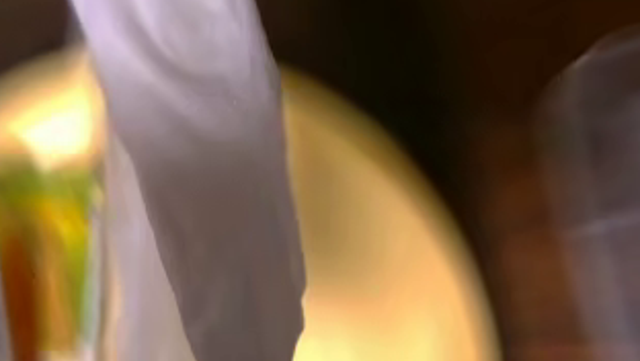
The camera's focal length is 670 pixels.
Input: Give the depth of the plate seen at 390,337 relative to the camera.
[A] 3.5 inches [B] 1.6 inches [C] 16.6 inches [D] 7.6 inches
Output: D
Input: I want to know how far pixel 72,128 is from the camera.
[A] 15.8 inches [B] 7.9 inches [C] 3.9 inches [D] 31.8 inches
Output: B
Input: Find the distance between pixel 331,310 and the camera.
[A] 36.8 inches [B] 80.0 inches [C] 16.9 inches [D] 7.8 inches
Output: D
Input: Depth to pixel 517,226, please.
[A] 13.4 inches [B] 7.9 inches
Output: B
